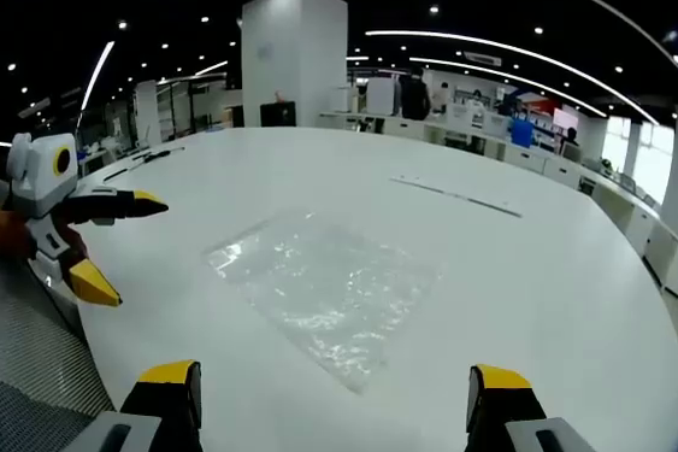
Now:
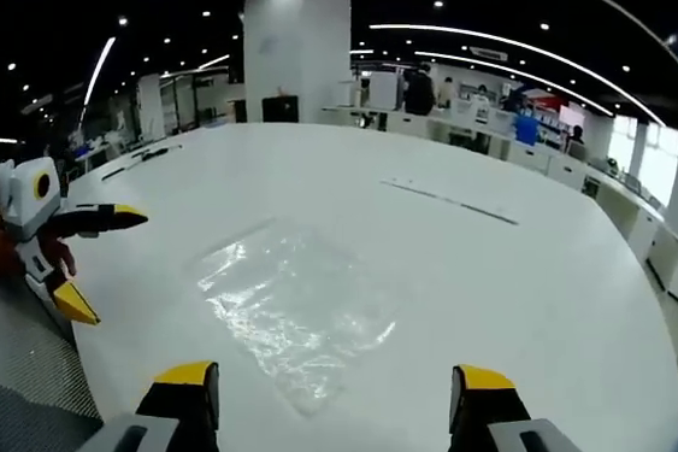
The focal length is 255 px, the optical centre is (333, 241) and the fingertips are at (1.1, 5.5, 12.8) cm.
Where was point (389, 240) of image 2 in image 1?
[406, 228]
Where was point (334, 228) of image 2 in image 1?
[350, 218]
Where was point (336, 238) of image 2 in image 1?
[354, 226]
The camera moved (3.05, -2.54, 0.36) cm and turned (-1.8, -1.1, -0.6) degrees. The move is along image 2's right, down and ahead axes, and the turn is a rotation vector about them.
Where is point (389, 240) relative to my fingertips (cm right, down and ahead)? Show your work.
Same point in image 1: (406, 228)
Lens distortion: small
Without the rotation = (406, 228) rotated by (1.8, 1.1, 0.6) degrees = (412, 221)
Disparity in x = 412 - 389 = 23 px
Pixels from centre = 412 - 333 = 79 px
Depth = (focal length · move right - pixels from centre · move ahead) / disparity = (255 · 3.05 - 79 · 0.36) / 23 = (777.75 - 28.44) / 23 = 749.31 / 23 = 32.6 cm
Right of the camera = (x - centre x) · depth / focal length = (389 - 333) · 32.6 / 255 = 7.2 cm
Down from the camera = (y - centre y) · depth / focal length = (240 - 241) · 32.6 / 255 = -0.1 cm
From the fingertips = (right, down, depth) - fingertips = (7.2, -0.1, 32.6) - (1.1, 5.5, 12.8) = (6.1, -5.6, 19.8) cm
Would closing now pinch that exact spot? no
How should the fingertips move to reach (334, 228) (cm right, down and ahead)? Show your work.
Same point in image 1: (350, 218)
Lens distortion: small
Without the rotation = (350, 218) rotated by (1.8, 1.1, 0.6) degrees = (355, 210)
Disparity in x = 355 - 334 = 21 px
Pixels from centre = 355 - 333 = 22 px
Depth = (focal length · move right - pixels from centre · move ahead) / disparity = (255 · 3.05 - 22 · 0.36) / 21 = (777.75 - 7.92) / 21 = 769.83 / 21 = 36.7 cm
Right of the camera = (x - centre x) · depth / focal length = (334 - 333) · 36.7 / 255 = 0.1 cm
Down from the camera = (y - centre y) · depth / focal length = (228 - 241) · 36.7 / 255 = -1.9 cm
From the fingertips = (right, down, depth) - fingertips = (0.1, -1.9, 36.7) - (1.1, 5.5, 12.8) = (-1.0, -7.4, 23.9) cm
Would closing now pinch that exact spot? no
